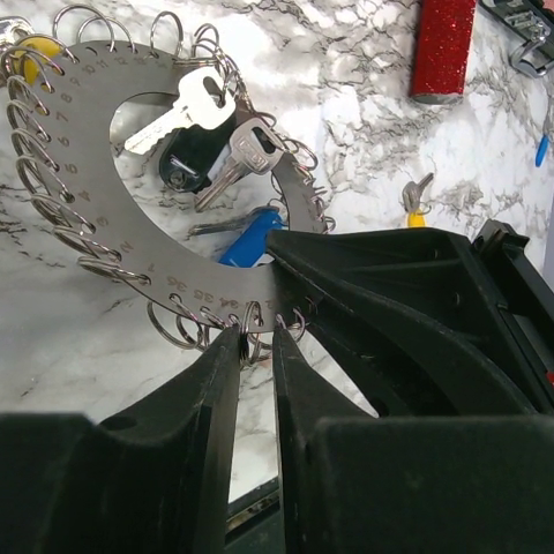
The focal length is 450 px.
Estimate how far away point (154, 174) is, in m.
0.22
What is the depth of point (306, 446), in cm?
4.1
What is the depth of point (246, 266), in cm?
25.2
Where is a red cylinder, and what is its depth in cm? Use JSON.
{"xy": [446, 28], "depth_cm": 33.6}
